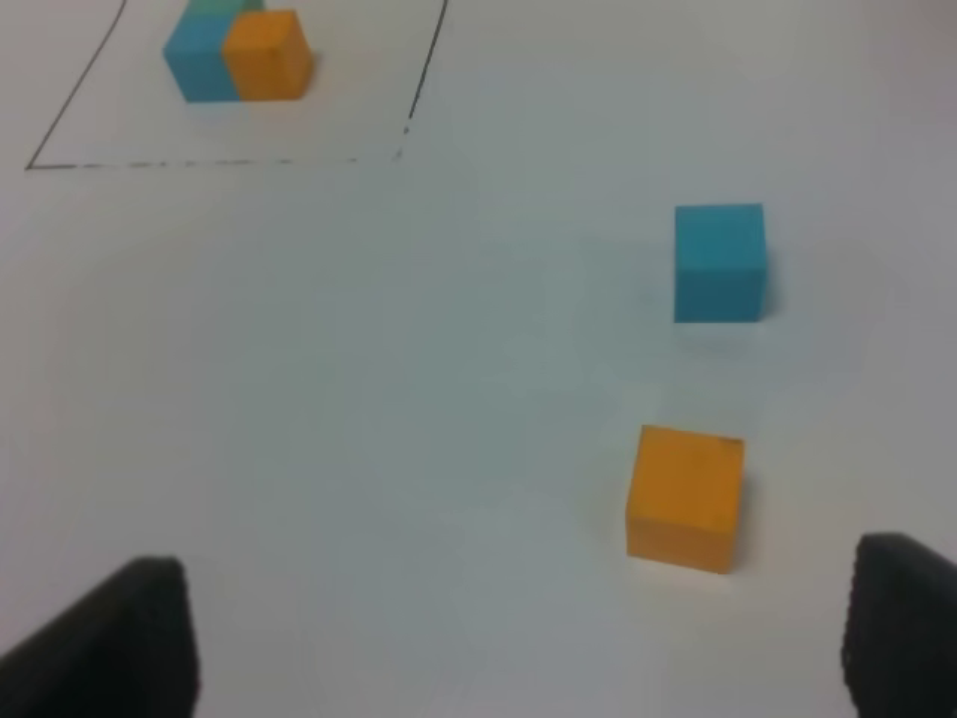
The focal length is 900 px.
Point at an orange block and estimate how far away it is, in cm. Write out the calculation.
Location: (687, 498)
Edge pixels: (675, 564), (695, 432)
Apparent size = √((695 − 675)² + (564 − 432)²) = 134 px
Real size ≈ 5.4 cm
Distance from the camera = focal length × real size / apparent size = 900 × 5.4 / 134 = 36.3 cm
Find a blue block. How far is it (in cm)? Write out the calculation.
Location: (718, 262)
Edge pixels: (721, 205), (721, 322)
Apparent size = 322 − 205 = 117 px
Real size ≈ 5.5 cm
Distance from the camera = focal length × real size / apparent size = 900 × 5.5 / 117 = 42.3 cm
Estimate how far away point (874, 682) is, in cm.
11.2
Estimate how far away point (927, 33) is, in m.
0.551
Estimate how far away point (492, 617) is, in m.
0.367
